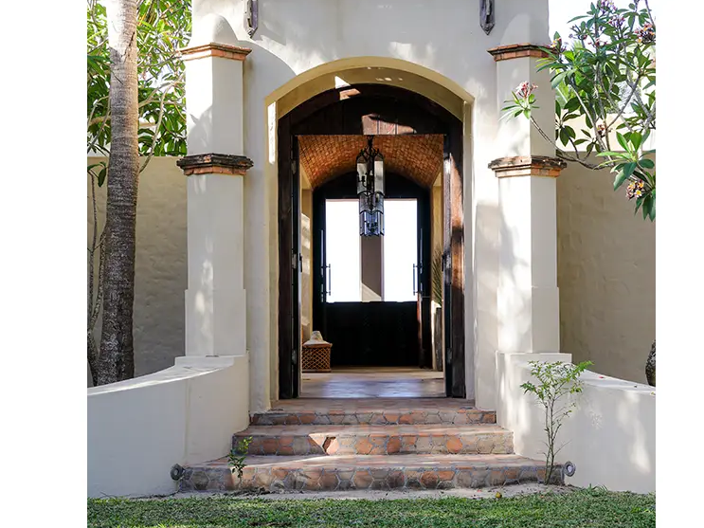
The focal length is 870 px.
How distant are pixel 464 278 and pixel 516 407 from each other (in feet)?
5.14

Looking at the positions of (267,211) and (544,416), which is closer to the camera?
(544,416)

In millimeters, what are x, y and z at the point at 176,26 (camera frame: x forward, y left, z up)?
(10226, 2043, 2773)

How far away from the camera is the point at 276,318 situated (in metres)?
7.56

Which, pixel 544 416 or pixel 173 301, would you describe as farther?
pixel 173 301

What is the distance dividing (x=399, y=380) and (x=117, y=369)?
4.06 metres

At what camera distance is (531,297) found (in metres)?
6.48

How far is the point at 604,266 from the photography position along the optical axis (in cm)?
811

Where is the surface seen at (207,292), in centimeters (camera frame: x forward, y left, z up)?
(661, 109, -22)

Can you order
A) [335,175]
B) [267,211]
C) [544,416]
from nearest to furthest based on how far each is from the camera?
[544,416], [267,211], [335,175]

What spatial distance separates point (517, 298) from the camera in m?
6.54

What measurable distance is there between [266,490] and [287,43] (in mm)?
3448

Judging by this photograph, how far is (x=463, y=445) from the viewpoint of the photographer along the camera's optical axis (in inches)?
248

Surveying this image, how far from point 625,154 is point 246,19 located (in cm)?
312

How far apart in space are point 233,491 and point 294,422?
120 centimetres

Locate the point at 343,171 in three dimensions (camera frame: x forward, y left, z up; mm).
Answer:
(13839, 135, 1474)

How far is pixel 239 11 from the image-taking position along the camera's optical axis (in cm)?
689

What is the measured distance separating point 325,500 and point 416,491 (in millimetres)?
773

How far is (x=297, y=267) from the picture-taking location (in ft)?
26.1

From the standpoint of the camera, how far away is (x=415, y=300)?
562 inches

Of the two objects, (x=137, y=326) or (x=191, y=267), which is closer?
(x=191, y=267)

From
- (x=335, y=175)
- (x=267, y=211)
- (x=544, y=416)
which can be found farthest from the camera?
(x=335, y=175)

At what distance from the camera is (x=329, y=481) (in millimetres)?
5670
